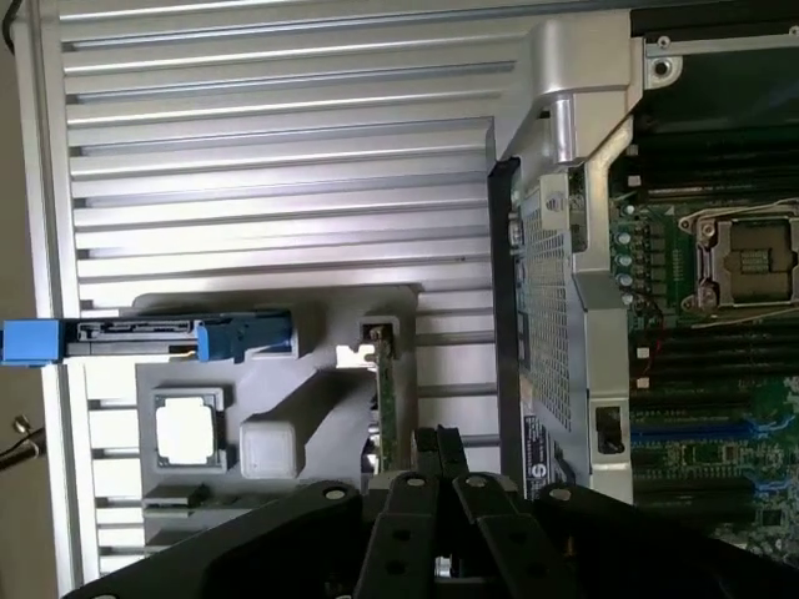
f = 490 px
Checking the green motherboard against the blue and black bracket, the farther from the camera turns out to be the green motherboard.
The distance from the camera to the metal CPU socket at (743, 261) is 335 mm.
